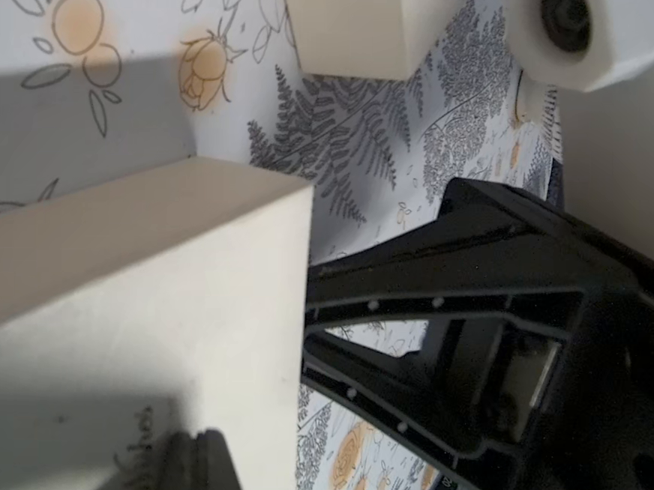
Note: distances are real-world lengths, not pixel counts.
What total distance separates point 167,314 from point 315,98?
112 mm

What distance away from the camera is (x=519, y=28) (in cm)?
13.5

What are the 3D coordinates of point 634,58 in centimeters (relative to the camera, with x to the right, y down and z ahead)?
(5.8, -3.5, 11.5)

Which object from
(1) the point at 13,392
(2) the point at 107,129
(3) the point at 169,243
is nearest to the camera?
(1) the point at 13,392

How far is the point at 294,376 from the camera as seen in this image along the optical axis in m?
0.124

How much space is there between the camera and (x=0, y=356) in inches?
2.27

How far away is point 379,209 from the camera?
0.245m

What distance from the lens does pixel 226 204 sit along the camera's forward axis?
0.319 feet

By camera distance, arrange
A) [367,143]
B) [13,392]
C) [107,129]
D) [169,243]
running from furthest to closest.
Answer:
[367,143], [107,129], [169,243], [13,392]

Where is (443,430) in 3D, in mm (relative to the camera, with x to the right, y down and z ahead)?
(28, 45, 156)

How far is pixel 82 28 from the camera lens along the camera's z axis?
0.295ft

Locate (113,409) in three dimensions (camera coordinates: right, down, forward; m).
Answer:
(-0.033, 0.024, 0.077)

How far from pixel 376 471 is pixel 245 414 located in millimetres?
241

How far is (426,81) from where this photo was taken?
0.848 ft

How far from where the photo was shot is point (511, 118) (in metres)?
0.423

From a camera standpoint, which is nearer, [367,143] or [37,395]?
[37,395]

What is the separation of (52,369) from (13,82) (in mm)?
51

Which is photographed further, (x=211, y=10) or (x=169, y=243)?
(x=211, y=10)

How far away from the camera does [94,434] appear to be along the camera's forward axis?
0.075 m

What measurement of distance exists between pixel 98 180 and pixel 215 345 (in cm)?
4.3

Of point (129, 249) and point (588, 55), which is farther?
point (588, 55)

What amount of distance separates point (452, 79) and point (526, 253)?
165 millimetres

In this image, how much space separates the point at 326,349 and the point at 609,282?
0.068 metres
